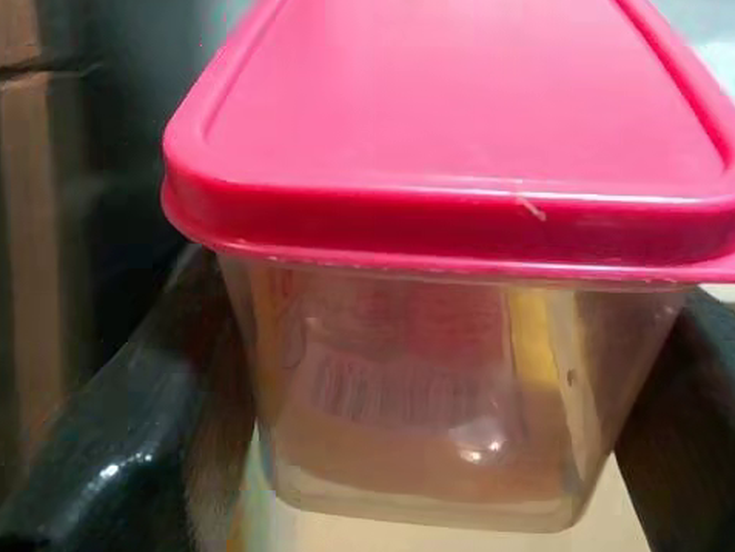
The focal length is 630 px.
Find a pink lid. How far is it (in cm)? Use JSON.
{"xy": [458, 110], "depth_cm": 6.9}
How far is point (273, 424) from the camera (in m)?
0.09
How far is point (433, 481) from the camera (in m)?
0.10
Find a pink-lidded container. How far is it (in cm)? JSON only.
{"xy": [458, 165], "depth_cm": 5.9}
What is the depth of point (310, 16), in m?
0.09
